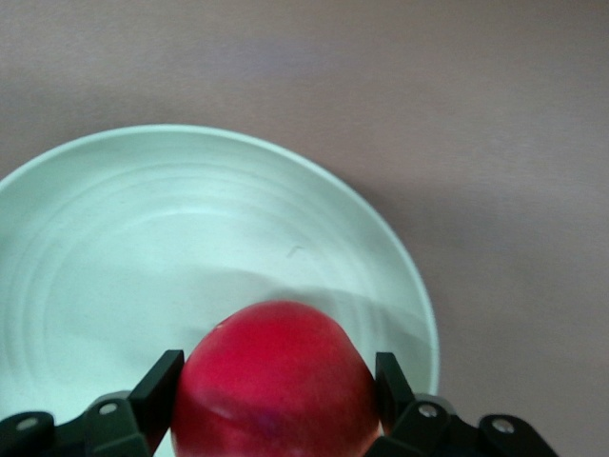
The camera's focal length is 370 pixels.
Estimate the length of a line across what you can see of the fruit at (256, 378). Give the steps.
Actual size ~ 6.7 cm
Endpoints: (180, 378), (372, 378)
Size in the image = 372 - 180 = 192 px
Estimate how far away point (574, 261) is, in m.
0.185
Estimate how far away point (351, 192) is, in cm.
15.5
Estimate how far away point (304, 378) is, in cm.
11.3
